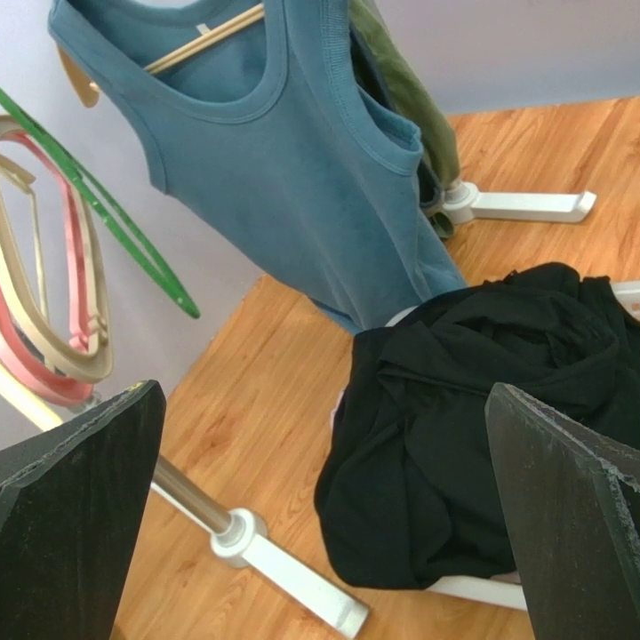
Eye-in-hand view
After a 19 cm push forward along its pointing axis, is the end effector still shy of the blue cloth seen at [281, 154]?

Yes

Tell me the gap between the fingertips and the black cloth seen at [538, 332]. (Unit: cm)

34.0 cm

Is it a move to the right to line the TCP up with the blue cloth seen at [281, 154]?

No

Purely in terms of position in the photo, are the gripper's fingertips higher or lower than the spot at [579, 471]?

Higher

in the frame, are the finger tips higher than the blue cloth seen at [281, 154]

No

